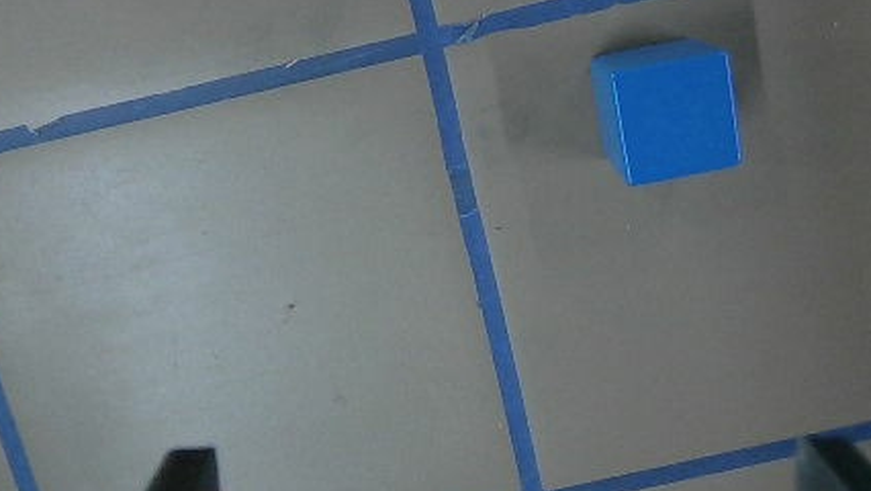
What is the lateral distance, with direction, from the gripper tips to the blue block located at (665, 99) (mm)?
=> right: 83
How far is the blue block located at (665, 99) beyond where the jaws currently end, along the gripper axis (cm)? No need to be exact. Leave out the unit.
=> 23
